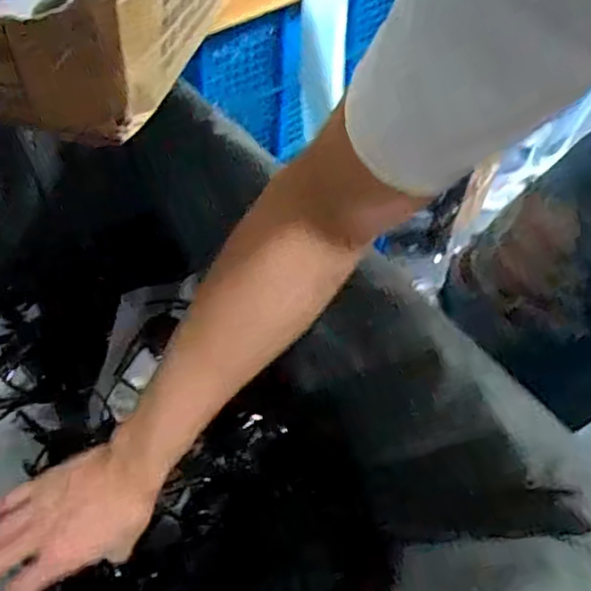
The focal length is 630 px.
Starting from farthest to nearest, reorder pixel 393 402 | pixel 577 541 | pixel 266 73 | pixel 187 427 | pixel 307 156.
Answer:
pixel 266 73
pixel 393 402
pixel 187 427
pixel 577 541
pixel 307 156

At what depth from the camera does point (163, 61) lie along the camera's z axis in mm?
462

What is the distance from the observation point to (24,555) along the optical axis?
1.504ft

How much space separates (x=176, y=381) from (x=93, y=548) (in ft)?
0.489

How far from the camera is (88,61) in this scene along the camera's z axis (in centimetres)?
39.1

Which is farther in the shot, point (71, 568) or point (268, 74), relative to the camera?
point (268, 74)

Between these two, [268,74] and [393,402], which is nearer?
[393,402]

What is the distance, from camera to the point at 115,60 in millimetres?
400

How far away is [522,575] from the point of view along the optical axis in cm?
39.3

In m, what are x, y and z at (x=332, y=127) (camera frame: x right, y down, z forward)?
(0.020, -0.098, 0.362)

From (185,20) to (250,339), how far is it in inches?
10.32

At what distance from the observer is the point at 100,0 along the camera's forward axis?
1.178ft

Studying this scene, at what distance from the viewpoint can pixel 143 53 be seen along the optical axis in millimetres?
423

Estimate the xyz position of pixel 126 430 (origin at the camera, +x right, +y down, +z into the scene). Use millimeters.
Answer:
(-121, 94, 441)

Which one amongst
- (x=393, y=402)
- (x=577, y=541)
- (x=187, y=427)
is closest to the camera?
(x=577, y=541)

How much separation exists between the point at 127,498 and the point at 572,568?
28.7 centimetres

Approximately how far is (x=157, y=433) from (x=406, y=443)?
212mm

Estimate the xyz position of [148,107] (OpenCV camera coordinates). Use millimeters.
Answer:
(-114, -145, 461)

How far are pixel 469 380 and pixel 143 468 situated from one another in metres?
0.243

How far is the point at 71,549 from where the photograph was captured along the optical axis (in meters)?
0.461

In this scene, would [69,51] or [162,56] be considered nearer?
[69,51]

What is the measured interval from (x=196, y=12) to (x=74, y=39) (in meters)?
0.154

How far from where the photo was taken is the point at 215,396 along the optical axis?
437 millimetres
